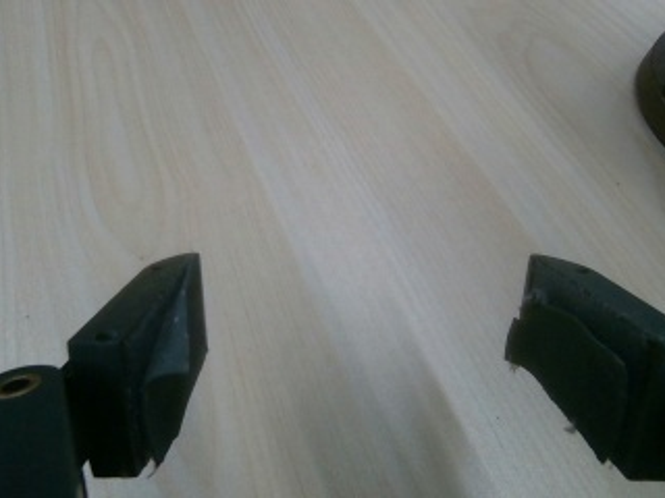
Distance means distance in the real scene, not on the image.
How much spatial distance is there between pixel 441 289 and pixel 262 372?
6.4cm

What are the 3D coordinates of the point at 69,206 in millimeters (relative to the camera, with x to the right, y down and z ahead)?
(-98, -16, 165)

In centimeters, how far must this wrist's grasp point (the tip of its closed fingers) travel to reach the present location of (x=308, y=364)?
4.1

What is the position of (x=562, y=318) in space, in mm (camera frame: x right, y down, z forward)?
(42, 13, 83)

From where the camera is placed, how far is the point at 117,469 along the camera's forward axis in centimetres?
6.7

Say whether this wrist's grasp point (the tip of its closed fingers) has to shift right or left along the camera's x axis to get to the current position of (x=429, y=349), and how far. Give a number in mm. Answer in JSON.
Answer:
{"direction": "right", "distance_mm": 25}

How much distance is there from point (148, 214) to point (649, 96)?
20.6 cm

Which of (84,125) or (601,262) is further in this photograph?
(84,125)

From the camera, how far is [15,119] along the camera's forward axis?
0.609ft

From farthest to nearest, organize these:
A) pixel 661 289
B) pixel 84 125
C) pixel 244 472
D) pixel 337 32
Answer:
1. pixel 337 32
2. pixel 84 125
3. pixel 661 289
4. pixel 244 472

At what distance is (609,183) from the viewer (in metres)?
0.176

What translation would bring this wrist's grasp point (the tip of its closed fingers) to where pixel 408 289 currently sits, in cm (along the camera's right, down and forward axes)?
(2.0, 0.7, 4.0)

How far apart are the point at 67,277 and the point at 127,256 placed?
0.068 ft

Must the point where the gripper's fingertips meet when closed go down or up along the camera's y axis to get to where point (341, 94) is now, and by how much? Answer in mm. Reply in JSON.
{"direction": "up", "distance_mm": 74}

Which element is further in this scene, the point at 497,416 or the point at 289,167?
the point at 289,167

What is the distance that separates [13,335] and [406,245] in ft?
0.436

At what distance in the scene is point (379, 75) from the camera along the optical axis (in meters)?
0.203

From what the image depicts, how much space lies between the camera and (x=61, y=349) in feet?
0.457

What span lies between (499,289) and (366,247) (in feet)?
0.153

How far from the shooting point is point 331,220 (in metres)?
0.165

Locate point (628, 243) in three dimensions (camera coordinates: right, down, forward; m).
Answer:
(0.105, -0.002, 0.163)

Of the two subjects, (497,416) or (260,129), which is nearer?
(497,416)

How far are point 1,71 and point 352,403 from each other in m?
0.212

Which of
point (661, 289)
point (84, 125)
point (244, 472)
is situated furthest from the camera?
point (84, 125)

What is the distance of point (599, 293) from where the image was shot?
0.257ft

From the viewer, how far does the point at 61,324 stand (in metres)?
0.143

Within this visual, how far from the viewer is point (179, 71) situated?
0.202m
